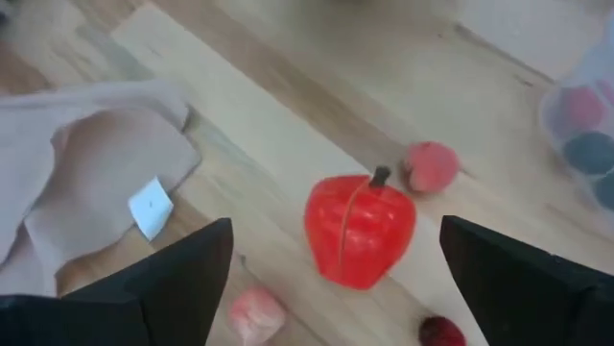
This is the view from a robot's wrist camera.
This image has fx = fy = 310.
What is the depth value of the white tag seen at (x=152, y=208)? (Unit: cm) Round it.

Approx. 20 cm.

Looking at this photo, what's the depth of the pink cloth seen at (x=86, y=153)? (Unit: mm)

Approx. 214 mm.

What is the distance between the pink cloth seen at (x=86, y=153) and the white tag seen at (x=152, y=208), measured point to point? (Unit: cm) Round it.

Approx. 6 cm.

